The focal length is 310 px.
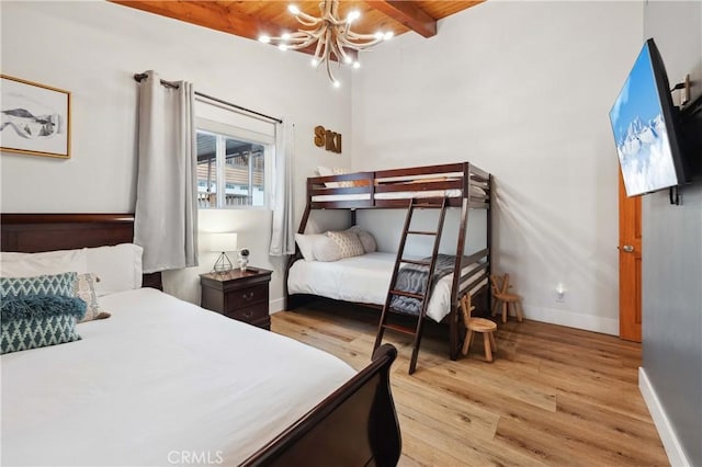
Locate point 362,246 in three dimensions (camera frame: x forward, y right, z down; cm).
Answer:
(424, 16, 17)

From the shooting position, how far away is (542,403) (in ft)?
6.59

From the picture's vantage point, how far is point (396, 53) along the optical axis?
448 cm

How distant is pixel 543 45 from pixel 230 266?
4.13 m

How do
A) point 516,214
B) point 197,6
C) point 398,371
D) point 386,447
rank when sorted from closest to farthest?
point 386,447 < point 398,371 < point 197,6 < point 516,214

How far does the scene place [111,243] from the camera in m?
2.40

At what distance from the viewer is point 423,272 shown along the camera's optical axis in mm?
2799

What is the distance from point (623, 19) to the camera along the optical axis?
118 inches

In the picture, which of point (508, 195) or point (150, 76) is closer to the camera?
point (150, 76)

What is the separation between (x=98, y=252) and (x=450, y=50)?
4.30 metres

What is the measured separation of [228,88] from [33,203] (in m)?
1.95

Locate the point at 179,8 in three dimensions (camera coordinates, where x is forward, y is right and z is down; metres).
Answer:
(2.81, -1.54, -2.02)

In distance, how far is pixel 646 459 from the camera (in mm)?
1557

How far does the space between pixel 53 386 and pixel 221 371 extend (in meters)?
0.52

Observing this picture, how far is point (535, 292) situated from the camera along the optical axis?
354 cm

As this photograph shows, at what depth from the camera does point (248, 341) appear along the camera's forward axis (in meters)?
1.38

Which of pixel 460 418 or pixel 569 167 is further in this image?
pixel 569 167

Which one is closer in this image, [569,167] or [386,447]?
[386,447]

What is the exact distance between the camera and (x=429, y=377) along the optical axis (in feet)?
7.72

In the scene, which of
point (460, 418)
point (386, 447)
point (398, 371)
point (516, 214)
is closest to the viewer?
point (386, 447)

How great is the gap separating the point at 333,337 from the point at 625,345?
268 centimetres

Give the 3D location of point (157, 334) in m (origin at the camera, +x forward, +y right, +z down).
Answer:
(1.46, -0.90, 0.47)

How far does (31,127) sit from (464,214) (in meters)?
3.29
